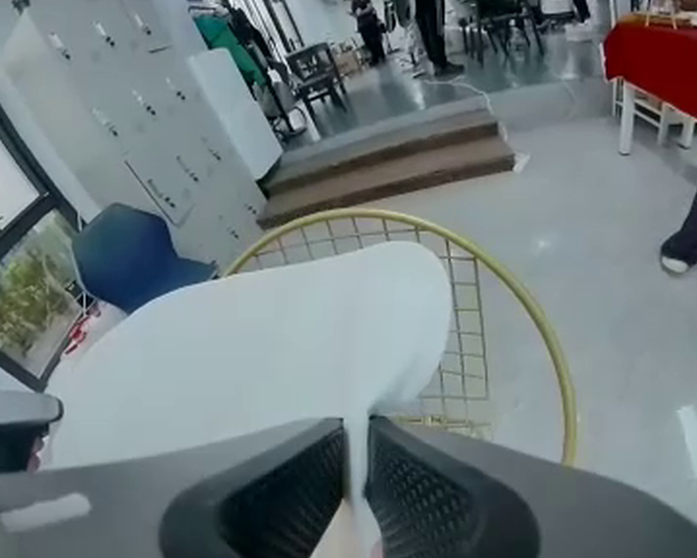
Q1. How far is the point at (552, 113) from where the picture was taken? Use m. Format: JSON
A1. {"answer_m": 1.72}

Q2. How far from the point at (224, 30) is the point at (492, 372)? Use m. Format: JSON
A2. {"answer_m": 3.19}

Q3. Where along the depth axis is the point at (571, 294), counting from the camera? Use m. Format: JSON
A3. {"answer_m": 0.90}

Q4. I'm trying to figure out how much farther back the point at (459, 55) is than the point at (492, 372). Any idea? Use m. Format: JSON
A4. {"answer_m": 2.24}

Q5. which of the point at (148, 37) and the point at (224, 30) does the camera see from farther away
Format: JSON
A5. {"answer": "point at (224, 30)"}

